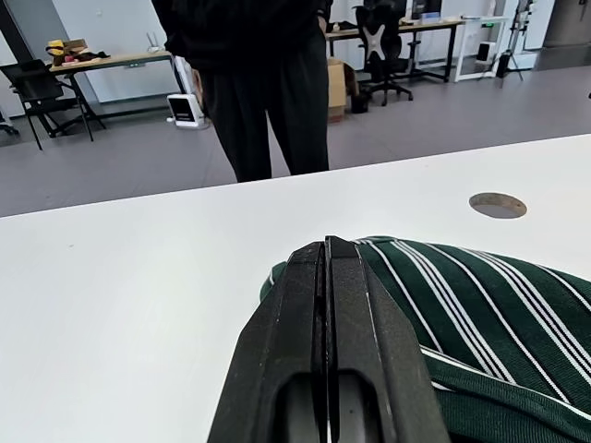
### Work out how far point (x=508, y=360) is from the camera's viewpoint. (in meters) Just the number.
0.152

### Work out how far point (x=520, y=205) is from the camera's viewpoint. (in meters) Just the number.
0.313

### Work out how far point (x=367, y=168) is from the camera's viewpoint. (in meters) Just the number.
0.417

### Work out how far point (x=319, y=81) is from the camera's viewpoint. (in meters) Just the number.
0.845

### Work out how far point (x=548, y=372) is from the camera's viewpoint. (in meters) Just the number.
0.147

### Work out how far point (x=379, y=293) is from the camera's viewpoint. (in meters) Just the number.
0.066

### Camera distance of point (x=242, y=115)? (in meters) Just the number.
0.878

